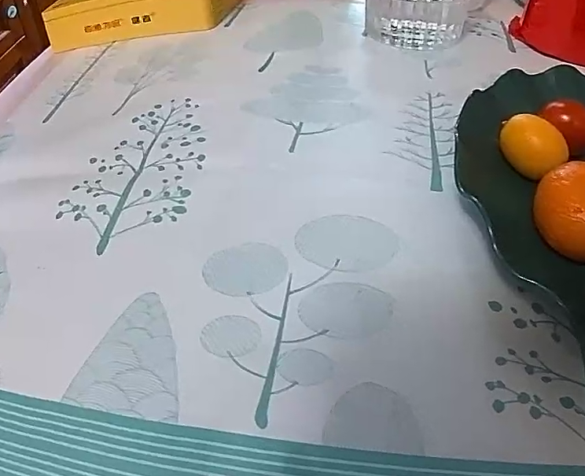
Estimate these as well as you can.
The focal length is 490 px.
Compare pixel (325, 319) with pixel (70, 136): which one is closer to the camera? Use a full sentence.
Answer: Of pixel (325, 319) and pixel (70, 136), the lower depth value goes to pixel (325, 319).
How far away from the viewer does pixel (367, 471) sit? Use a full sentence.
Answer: The depth of pixel (367, 471) is 0.149 meters.
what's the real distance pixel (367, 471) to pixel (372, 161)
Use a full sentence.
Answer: A straight line from pixel (367, 471) to pixel (372, 161) would be 0.159 meters long.
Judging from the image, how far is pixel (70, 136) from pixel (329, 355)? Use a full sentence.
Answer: distance from pixel (70, 136) to pixel (329, 355) is roughly 0.245 meters
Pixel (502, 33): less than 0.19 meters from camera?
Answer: Nope
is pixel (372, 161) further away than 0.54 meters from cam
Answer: Nope
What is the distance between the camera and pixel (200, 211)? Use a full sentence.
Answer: The camera depth at pixel (200, 211) is 0.239 meters.
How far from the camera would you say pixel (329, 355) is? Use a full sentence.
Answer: Pixel (329, 355) sits 0.180 meters from the camera.
